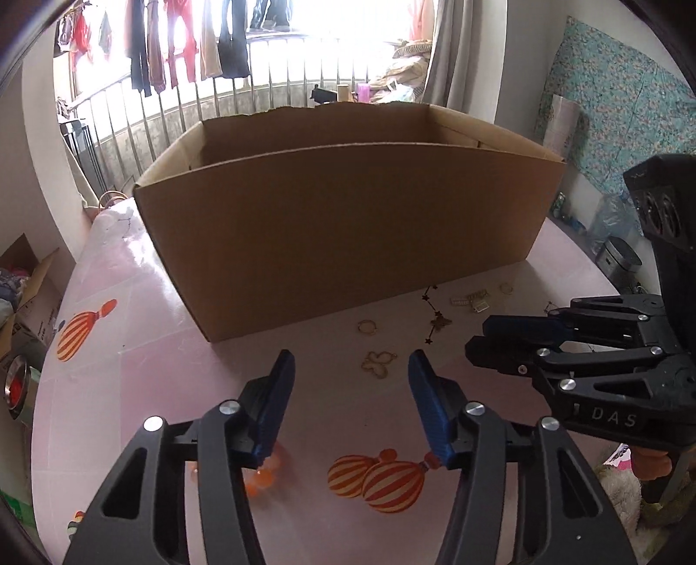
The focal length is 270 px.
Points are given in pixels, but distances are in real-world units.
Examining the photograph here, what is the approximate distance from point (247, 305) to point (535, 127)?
204.3cm

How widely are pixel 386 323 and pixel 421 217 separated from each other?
0.074 metres

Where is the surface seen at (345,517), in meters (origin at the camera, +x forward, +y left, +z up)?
(0.095, 0.001, -0.107)

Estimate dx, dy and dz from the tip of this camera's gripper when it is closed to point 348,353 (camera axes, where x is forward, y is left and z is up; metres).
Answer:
(0.032, -0.001, -0.003)

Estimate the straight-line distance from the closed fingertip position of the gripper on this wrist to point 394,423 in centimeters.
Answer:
4.4

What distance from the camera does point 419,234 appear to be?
15.9 centimetres

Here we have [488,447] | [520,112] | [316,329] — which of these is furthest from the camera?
[520,112]

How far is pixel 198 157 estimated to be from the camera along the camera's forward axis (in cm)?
20.9

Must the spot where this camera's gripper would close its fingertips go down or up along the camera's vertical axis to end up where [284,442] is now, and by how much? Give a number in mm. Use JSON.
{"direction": "down", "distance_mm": 44}

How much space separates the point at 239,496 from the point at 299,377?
10.5cm

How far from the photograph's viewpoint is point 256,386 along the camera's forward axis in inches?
3.58

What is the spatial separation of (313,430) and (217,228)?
111 mm

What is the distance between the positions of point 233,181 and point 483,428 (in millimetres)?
123

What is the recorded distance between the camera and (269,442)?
3.01 inches

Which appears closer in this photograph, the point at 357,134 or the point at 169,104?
the point at 357,134

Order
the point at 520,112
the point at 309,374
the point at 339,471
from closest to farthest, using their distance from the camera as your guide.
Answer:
the point at 339,471 → the point at 309,374 → the point at 520,112

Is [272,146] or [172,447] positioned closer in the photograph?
[172,447]

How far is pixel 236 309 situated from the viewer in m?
0.145

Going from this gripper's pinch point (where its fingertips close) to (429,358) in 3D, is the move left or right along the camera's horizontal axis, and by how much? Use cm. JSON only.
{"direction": "right", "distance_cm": 5.2}

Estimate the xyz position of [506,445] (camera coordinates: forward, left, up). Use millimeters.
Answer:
(56, -44, -43)

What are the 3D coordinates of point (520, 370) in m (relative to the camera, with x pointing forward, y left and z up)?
(0.106, -0.083, -0.037)

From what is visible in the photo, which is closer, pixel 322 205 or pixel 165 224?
pixel 165 224

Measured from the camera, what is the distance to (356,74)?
5.922ft

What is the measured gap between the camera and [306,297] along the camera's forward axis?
15.9cm

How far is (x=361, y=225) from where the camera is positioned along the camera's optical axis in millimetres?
136

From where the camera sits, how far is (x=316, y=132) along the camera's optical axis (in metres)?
0.279

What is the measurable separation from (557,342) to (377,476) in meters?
0.110
